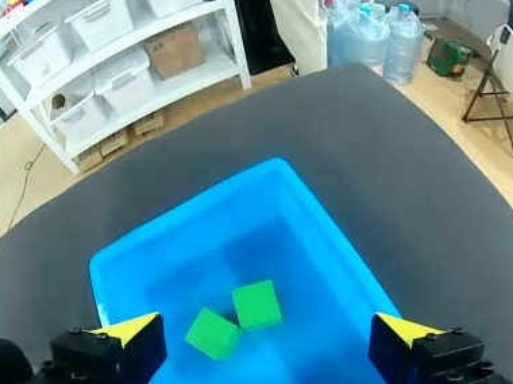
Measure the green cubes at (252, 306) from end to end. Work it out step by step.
Physical span: about 3.1 cm
Edge pixels: (235, 311), (277, 300)
Span in pixels = sqrt((277 - 235)^2 + (311 - 300)^2) = 43 px
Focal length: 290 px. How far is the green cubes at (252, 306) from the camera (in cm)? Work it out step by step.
Depth = focal length * physical span / span in pixels = 290 * 3.1 / 43 = 20.9 cm
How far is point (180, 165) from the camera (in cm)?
31.2
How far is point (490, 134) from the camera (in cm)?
118.8
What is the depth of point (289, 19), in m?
0.979
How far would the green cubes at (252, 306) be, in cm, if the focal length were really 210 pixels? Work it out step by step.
Depth = focal length * physical span / span in pixels = 210 * 3.1 / 43 = 15.1 cm
